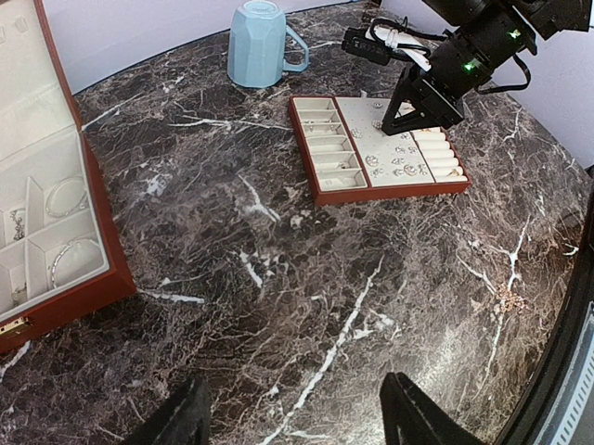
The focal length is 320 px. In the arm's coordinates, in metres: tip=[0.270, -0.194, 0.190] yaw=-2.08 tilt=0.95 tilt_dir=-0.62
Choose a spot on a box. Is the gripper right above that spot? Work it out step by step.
Box: at (355, 162)
Spot straight below the gripper: (263, 391)
Offset right in the picture ≈ 0.095 m
Offset up in the picture ≈ 0.234 m
Picture right, in the arm's axes = (cos(yaw), sin(yaw)) = (cos(-2.08), sin(-2.08)) = (-0.487, -0.873)
Picture up, in the arm's axes = (-sin(yaw), cos(yaw)) = (0.873, -0.487)
Move = offset right × picture right + offset up × picture up = 0.095 × (-0.487, -0.873) + 0.234 × (0.873, -0.487) = (0.158, -0.197) m
Goal = tip + move = (0.270, -0.194) + (0.158, -0.197) = (0.428, -0.391) m
Length of the move = √(0.158² + (-0.197)²) = 0.253 m
Lined up (within 0.02 m)? 0.253 ≥ 0.02, so no
